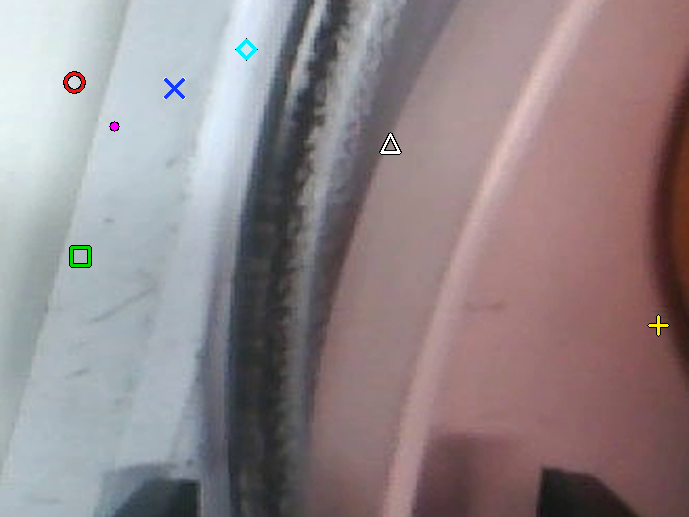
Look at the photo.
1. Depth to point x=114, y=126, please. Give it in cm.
13.6
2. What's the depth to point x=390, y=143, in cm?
11.4
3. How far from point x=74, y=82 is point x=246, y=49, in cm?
5.1
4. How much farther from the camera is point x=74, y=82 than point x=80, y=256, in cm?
2.3
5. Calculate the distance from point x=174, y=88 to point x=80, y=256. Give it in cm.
2.7
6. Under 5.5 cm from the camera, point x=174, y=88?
No.
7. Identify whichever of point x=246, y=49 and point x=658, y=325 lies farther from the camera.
point x=658, y=325
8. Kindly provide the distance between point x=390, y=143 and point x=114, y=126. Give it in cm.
4.1
